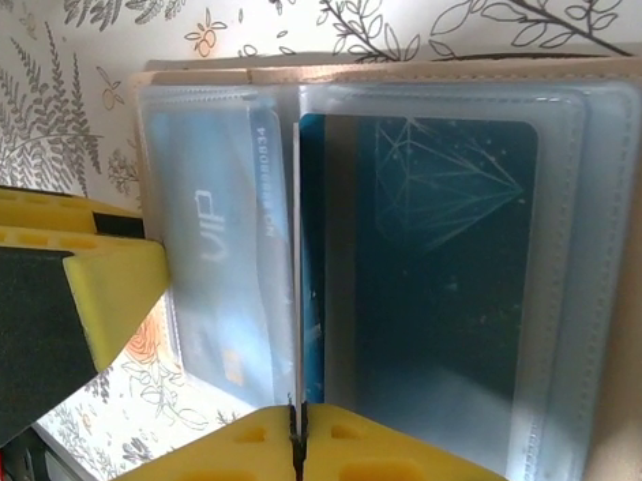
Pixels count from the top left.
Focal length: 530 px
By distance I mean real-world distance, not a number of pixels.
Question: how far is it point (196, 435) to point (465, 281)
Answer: Approximately 0.139 meters.

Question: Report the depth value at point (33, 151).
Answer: Approximately 0.258 meters.

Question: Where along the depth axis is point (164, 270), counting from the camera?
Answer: Approximately 0.169 meters.

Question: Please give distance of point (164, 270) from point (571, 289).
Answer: Approximately 0.119 meters.

